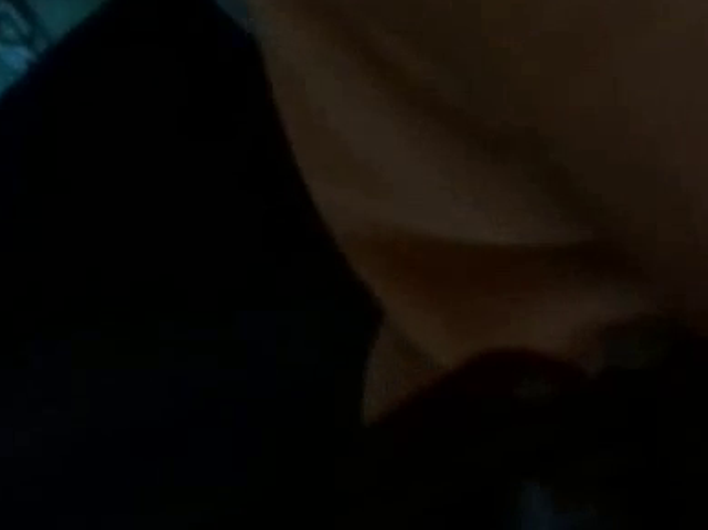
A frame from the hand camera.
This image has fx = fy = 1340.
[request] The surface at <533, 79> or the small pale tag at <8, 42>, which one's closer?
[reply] surface at <533, 79>
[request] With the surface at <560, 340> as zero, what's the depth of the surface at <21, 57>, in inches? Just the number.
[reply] 2.9
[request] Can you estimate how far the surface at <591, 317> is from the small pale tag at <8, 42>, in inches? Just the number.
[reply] 4.4
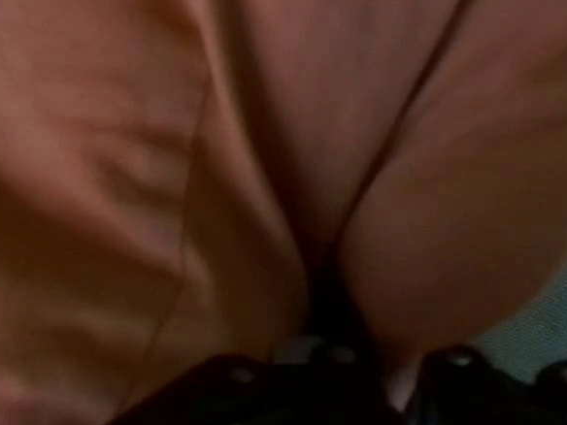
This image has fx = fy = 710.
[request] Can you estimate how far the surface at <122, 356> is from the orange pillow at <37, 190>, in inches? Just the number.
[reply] 1.7
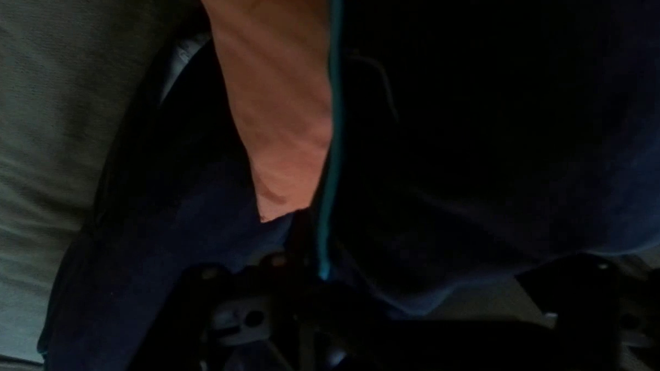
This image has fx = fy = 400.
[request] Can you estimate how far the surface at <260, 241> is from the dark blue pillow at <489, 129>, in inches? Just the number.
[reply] 11.0
